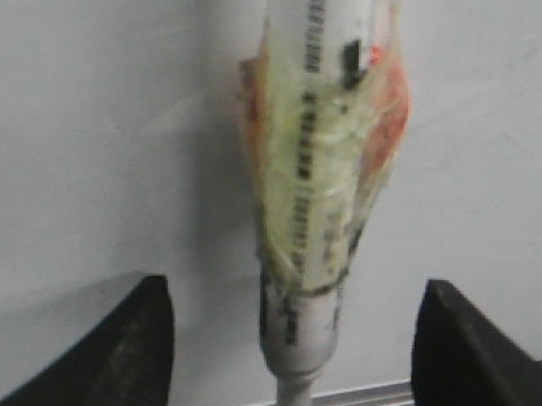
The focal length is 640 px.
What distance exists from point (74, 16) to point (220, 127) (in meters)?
0.03

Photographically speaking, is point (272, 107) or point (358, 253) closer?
point (272, 107)

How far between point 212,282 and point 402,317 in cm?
5.3

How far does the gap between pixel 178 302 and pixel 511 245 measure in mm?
82

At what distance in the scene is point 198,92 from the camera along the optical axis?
11.1cm

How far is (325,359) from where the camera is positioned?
0.397ft

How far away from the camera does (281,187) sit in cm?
9.9

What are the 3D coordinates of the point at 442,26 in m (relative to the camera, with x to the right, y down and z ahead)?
(0.032, -0.033, 0.116)

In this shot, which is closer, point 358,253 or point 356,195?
point 356,195

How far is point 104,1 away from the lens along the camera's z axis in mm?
98

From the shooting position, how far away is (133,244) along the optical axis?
12.7 cm

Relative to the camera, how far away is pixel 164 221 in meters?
0.13

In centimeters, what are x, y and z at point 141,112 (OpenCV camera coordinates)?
(-2.2, -1.6, 11.1)

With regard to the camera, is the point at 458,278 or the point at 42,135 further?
the point at 458,278

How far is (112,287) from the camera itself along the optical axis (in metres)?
0.13

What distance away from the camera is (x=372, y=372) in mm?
174

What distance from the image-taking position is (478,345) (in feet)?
0.30

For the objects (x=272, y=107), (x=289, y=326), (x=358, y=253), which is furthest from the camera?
(x=358, y=253)

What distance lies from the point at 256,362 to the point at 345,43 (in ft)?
0.31

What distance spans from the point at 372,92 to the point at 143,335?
0.05m

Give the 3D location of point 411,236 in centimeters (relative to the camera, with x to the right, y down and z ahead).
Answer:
(3.2, 0.8, 14.7)

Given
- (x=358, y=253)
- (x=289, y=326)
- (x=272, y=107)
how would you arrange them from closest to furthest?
(x=272, y=107) → (x=289, y=326) → (x=358, y=253)
